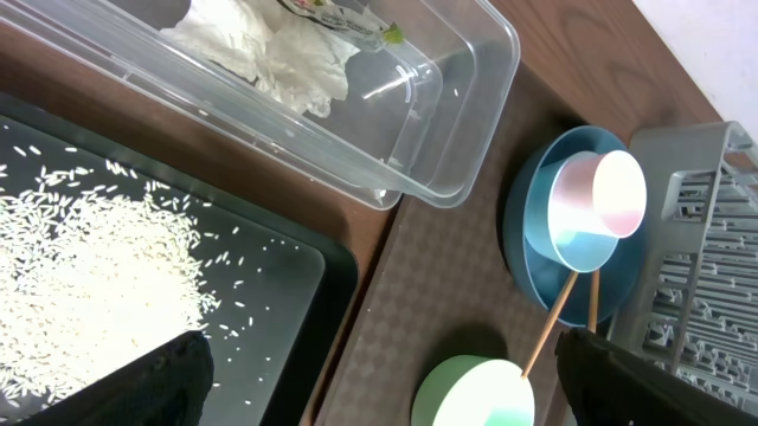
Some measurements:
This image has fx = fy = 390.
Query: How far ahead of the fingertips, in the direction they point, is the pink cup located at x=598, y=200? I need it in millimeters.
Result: Approximately 222 millimeters.
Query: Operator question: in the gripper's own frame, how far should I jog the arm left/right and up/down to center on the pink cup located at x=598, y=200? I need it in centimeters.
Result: Right: 18.2 centimeters / down: 5.9 centimeters.
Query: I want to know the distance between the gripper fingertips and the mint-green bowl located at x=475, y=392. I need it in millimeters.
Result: Approximately 320 millimeters.
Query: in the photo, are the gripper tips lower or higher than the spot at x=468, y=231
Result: Lower.
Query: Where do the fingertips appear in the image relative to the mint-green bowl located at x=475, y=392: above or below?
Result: Above.
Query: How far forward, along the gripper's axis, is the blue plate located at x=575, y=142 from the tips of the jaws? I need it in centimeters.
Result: Approximately 30.9 centimeters.
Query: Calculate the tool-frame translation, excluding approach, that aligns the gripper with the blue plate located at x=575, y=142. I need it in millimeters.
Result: Right: 196 millimeters / down: 33 millimeters.
